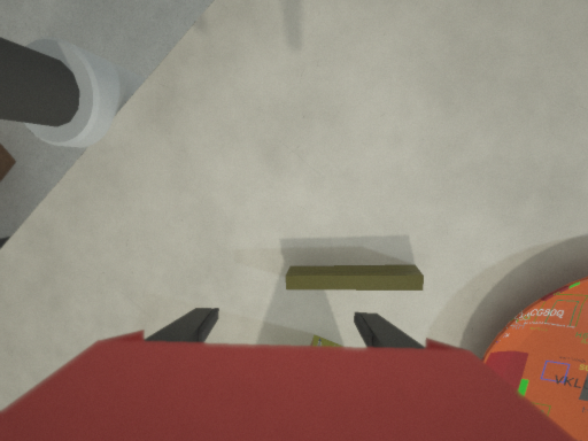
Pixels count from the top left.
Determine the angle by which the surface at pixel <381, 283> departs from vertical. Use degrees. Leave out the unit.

90

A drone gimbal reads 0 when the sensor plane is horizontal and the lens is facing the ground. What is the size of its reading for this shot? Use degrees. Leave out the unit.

14

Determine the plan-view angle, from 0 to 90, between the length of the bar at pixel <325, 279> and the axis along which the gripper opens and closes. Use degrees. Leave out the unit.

6

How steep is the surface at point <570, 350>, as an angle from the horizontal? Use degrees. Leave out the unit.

0

